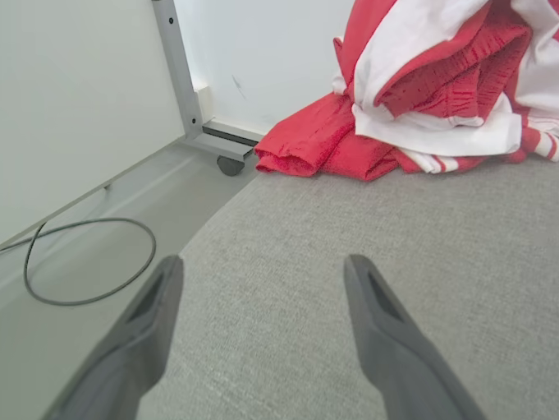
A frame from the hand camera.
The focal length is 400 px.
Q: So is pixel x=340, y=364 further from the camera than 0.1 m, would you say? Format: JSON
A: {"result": true}
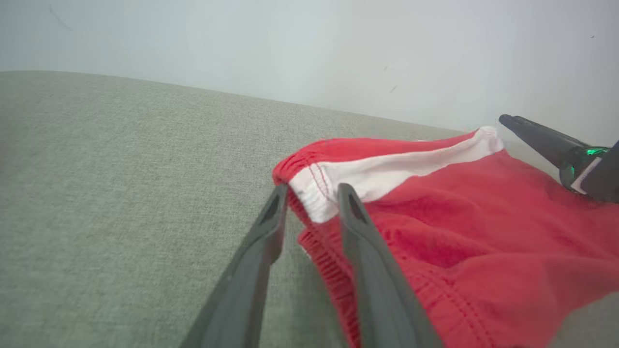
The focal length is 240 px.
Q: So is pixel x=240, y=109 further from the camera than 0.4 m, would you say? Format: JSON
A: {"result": false}
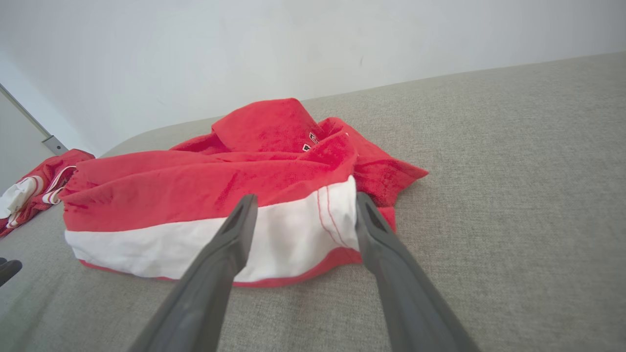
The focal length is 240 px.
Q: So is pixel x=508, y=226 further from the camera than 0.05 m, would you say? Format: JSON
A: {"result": true}
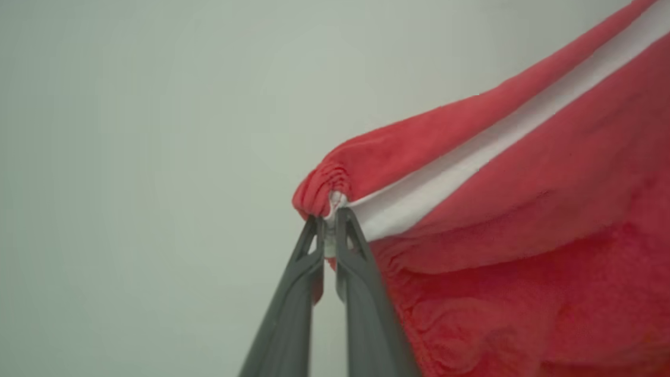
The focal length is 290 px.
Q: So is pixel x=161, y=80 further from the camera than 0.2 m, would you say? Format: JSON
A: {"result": true}
